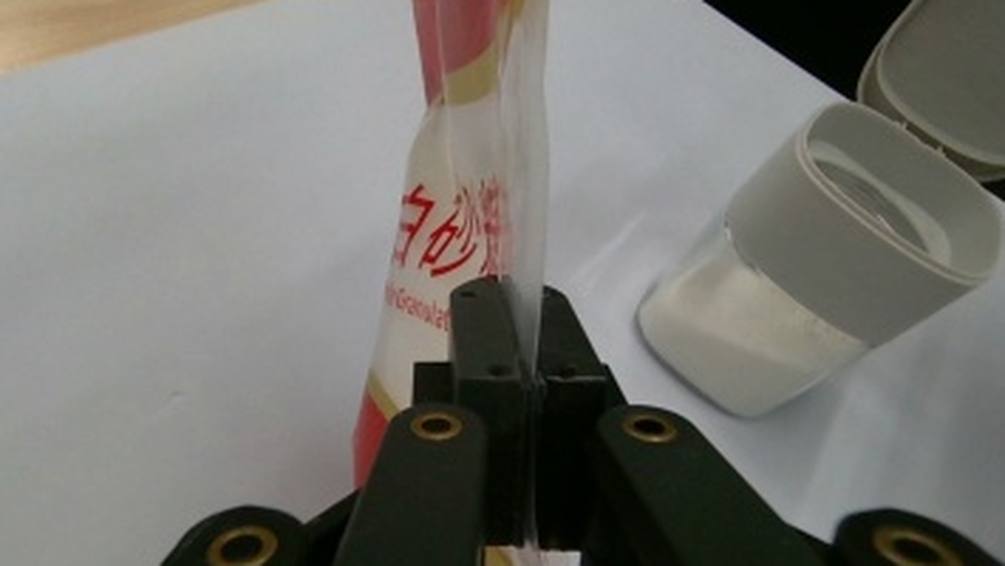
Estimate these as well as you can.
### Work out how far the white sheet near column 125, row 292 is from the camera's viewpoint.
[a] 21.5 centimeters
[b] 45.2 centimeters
a

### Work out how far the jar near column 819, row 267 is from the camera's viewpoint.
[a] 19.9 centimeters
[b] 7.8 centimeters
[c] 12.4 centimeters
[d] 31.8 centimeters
a

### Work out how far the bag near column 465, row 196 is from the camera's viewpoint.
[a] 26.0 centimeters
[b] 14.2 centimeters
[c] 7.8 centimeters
b

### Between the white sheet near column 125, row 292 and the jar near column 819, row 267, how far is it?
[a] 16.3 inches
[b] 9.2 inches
b

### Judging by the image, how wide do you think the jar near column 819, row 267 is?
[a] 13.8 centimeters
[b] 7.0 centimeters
b

